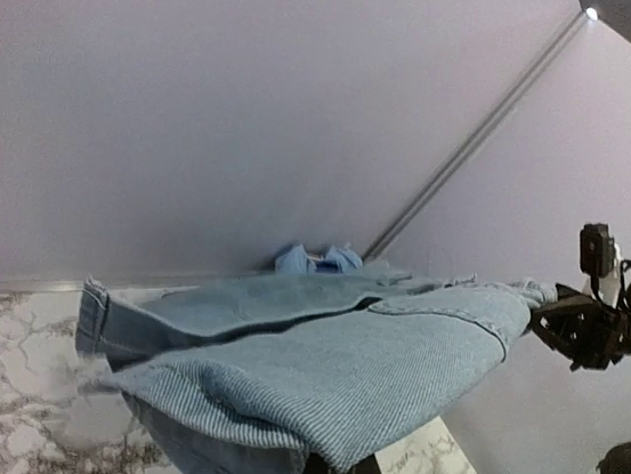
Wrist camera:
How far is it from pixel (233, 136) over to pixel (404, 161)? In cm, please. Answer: Around 41.5 centimeters.
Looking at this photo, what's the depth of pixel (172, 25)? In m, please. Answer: Around 0.383 meters.
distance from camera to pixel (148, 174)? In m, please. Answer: Around 0.529 meters.
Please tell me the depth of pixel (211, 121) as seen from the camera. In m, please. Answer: Around 0.518 meters.
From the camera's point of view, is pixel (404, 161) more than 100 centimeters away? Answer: No.
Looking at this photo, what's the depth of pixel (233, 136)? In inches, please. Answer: Around 21.9 inches.
